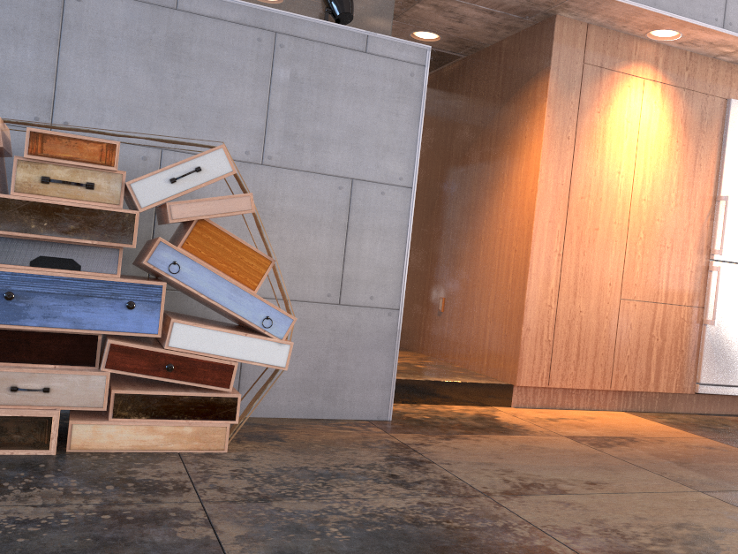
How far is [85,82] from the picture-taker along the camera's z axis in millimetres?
3862

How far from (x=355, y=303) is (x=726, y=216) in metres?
3.17

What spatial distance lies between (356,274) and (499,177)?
1.93m

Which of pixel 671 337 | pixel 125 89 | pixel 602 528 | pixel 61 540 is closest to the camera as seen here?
pixel 61 540

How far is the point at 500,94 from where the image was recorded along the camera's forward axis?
233 inches

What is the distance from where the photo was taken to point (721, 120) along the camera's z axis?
5.81 meters

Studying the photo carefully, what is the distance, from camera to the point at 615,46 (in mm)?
5450

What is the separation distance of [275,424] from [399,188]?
1461 millimetres

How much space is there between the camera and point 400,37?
626cm

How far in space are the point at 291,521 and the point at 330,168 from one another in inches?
87.1

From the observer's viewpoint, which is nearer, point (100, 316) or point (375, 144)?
point (100, 316)

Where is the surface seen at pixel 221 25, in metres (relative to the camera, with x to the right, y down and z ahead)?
(-0.75, -1.28, 4.06)

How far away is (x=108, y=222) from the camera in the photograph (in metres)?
3.18

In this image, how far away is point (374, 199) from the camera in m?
4.38

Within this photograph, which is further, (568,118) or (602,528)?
(568,118)

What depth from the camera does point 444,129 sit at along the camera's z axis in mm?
6836

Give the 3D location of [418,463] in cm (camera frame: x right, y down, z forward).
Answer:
(23, 84, 350)

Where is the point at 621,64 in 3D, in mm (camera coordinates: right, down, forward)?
(1795, -1519, 5473)

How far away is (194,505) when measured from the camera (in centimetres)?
264

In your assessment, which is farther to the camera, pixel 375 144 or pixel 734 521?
pixel 375 144

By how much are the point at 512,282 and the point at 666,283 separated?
4.04 feet

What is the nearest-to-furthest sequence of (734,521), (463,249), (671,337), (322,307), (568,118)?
(734,521), (322,307), (568,118), (671,337), (463,249)

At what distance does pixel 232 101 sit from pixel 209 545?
2.47 m
